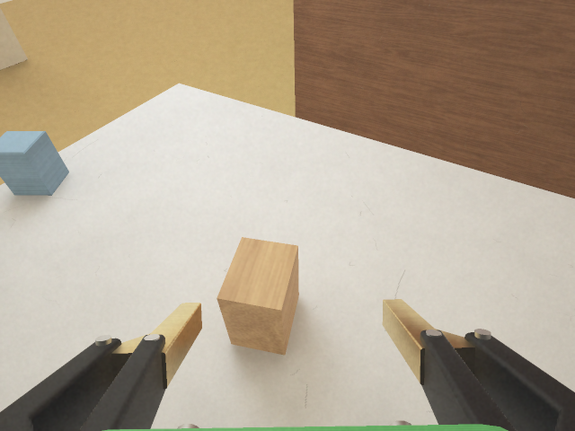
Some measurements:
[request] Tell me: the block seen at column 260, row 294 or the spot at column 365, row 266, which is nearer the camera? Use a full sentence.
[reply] Looking at the block seen at column 260, row 294 and the spot at column 365, row 266, the camera sits closer to the block seen at column 260, row 294.
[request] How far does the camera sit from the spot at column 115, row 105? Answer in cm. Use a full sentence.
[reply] From the viewpoint of this photo, the spot at column 115, row 105 is 203.6 centimetres away.
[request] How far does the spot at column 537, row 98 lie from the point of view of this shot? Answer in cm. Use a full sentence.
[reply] In this image, the depth of the spot at column 537, row 98 is roughly 51.5 centimetres.
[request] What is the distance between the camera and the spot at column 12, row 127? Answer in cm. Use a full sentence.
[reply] From the viewpoint of this photo, the spot at column 12, row 127 is 190.4 centimetres away.
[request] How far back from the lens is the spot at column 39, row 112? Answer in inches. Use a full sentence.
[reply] Looking through the camera, the spot at column 39, row 112 is about 78.9 inches away.
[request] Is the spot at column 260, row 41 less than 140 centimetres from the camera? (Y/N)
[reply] N
